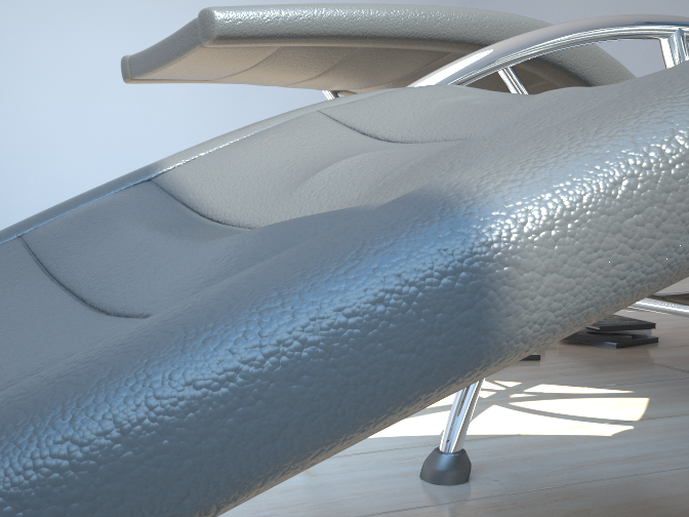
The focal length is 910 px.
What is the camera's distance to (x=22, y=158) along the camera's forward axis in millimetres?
5648

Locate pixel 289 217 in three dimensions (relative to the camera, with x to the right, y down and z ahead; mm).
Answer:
(-34, -25, 562)

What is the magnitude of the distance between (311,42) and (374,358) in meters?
1.11

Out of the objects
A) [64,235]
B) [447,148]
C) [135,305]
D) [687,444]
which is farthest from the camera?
[687,444]

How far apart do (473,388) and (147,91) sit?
4987 mm

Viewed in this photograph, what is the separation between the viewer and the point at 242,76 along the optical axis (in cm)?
159

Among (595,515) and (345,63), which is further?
(345,63)

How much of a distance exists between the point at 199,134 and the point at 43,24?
122cm

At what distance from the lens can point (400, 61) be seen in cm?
150

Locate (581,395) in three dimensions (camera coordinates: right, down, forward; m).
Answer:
(0.50, 0.29, 1.95)

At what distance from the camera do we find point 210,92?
20.2 feet

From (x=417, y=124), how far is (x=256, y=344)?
516mm

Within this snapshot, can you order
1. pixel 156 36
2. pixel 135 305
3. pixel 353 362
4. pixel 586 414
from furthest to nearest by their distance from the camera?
1. pixel 156 36
2. pixel 586 414
3. pixel 135 305
4. pixel 353 362

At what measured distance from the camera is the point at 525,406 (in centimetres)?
184

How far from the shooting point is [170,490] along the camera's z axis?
25 cm

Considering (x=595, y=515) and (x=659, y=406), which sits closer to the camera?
(x=595, y=515)

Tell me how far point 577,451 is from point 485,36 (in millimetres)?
698

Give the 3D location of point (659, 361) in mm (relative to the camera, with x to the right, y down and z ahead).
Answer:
(789, 258, 2334)

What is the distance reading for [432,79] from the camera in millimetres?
1072

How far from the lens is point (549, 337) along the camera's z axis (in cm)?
29

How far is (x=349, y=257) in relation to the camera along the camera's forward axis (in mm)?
281

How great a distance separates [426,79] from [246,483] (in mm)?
865
